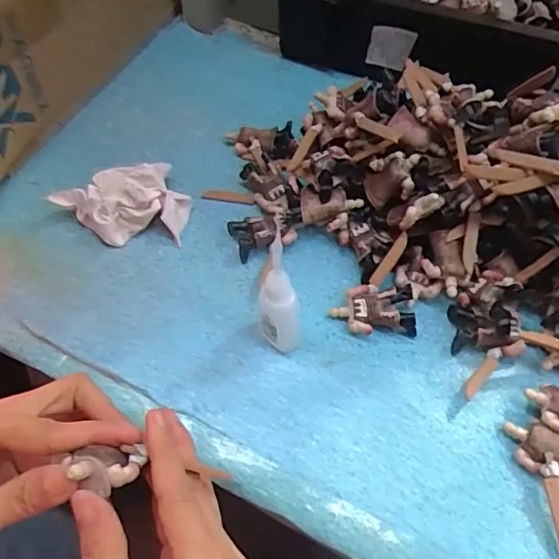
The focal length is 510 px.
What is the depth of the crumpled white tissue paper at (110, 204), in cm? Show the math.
Edge pixels: (46, 198), (190, 197)
Actual size: about 11.7 cm
Size in the image = sqrt((190 - 46)^2 + (198 - 197)^2) = 144 px
Depth = focal length * actual size / size in the image = 510 * 11.7 / 144 = 41.4 cm
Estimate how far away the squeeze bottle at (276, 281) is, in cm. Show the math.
Edge pixels: (278, 224), (287, 352)
Actual size: about 8.3 cm
Size in the image = sqrt((287 - 278)^2 + (352 - 224)^2) = 128 px
Depth = focal length * actual size / size in the image = 510 * 8.3 / 128 = 33.1 cm
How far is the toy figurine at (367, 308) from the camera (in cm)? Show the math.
Edge pixels: (328, 313), (416, 318)
Actual size: about 6.3 cm
Size in the image = sqrt((416 - 328)^2 + (318 - 313)^2) = 88 px
Depth = focal length * actual size / size in the image = 510 * 6.3 / 88 = 36.5 cm
